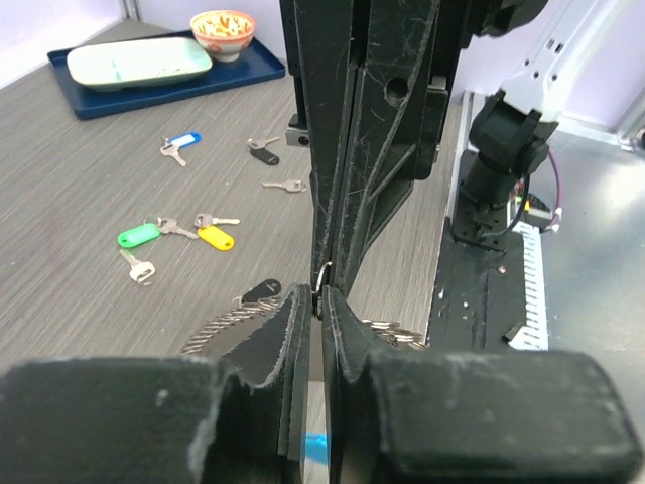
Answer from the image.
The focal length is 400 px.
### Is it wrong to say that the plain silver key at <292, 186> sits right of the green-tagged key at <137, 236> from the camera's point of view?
No.

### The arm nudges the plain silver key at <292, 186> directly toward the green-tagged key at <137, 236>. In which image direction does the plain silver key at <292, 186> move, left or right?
Left.

